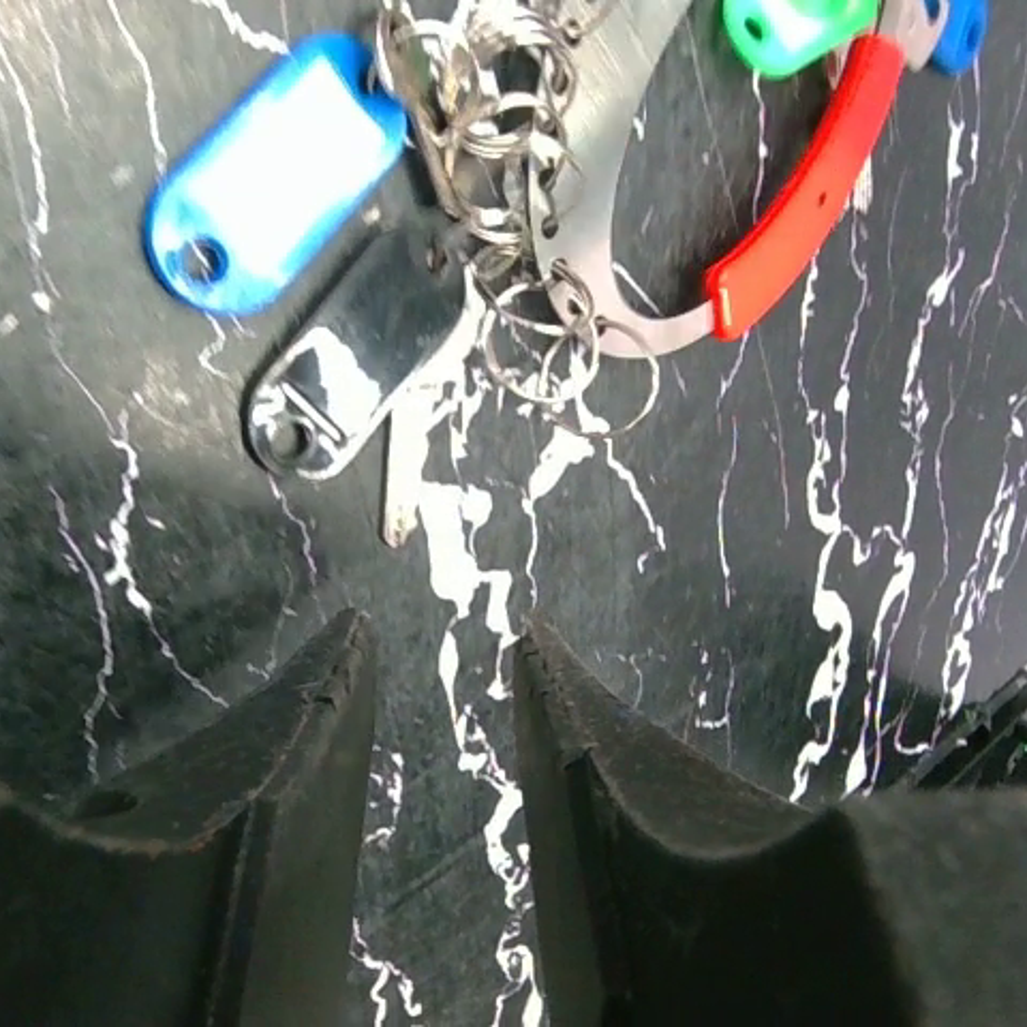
Operator: When the small blue-tagged key at <253, 202> is moved to the green-tagged key at <769, 52>, does it go right or left in the photo?
Robot: right
Operator: With an aperture of 0.4 in, is the gripper too narrow for the small blue-tagged key at <253, 202>? Write 1 for yes and 0 for no.
Robot: 1
